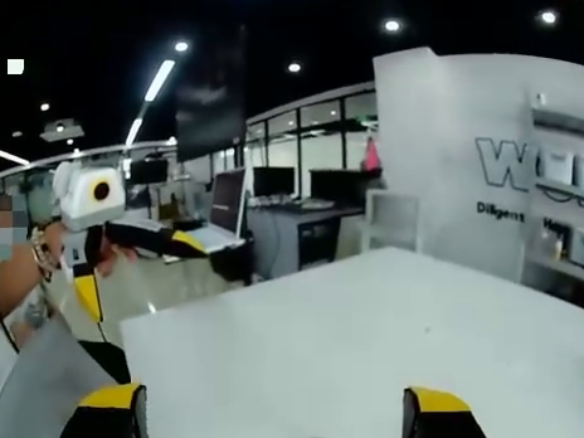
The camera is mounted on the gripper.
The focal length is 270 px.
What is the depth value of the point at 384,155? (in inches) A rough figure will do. about 100 in
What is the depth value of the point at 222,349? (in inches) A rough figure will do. about 18 in
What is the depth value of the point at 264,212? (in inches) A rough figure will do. about 100 in
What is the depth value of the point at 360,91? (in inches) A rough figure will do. about 130 in
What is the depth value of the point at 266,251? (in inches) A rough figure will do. about 102 in
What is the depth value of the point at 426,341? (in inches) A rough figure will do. about 19 in
